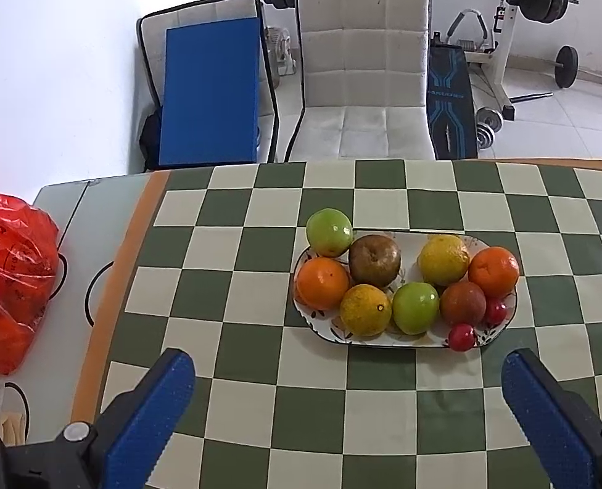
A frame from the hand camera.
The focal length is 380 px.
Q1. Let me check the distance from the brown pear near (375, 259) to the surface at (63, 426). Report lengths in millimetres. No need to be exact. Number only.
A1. 487

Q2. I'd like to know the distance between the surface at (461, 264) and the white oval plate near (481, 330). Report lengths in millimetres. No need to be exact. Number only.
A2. 84

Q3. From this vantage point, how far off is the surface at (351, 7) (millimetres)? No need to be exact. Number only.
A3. 941

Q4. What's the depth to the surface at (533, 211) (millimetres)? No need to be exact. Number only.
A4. 504

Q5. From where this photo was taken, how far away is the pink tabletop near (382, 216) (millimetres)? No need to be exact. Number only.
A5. not in frame

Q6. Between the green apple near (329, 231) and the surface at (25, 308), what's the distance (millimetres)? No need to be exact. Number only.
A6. 481

